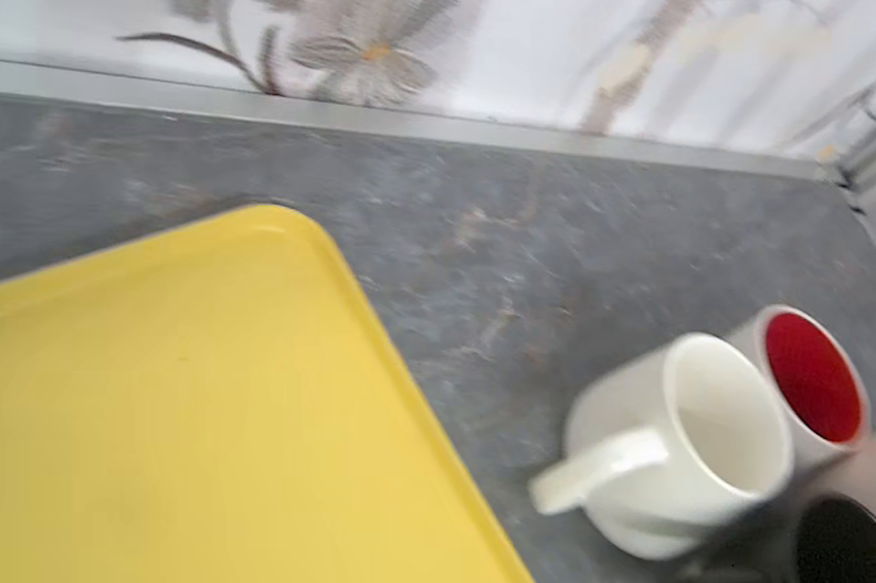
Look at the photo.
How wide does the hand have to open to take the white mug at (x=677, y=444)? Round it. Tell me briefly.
I'd say 12 centimeters.
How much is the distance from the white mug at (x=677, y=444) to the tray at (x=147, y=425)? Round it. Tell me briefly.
Around 24 centimeters, point to point.
